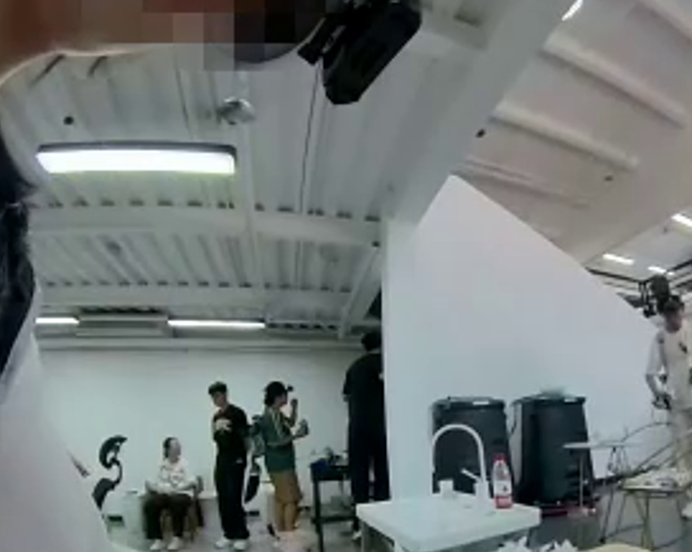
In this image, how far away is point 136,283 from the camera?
14.989ft

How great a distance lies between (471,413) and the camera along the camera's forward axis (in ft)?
8.70

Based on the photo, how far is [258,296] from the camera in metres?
4.67

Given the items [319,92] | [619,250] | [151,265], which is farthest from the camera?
[619,250]

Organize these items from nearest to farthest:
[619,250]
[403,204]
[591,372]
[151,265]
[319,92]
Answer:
[319,92]
[403,204]
[591,372]
[151,265]
[619,250]

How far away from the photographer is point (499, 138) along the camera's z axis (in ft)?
19.15

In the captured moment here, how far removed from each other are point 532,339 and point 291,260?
255.9cm

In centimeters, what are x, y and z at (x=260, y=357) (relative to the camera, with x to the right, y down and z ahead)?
(-115.6, 103.9, 522.2)

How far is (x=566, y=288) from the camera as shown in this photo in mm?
3806

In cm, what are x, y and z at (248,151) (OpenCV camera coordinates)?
(-63.7, -79.5, 260.0)

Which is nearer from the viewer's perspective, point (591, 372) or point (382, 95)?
point (382, 95)

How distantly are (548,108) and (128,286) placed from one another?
20.371 feet

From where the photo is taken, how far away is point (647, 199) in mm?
5777

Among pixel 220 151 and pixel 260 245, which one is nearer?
pixel 220 151

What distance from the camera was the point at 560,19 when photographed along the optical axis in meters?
1.30

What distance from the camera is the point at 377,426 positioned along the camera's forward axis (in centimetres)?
279.7

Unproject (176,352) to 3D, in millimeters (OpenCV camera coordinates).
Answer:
(-2282, 922, 5208)

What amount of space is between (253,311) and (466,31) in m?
3.95

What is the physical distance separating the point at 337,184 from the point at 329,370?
295.2 cm

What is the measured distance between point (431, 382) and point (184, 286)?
3.11 m

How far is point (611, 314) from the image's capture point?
3.84m

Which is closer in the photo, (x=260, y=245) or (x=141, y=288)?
(x=260, y=245)

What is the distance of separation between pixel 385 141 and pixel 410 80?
50.7cm
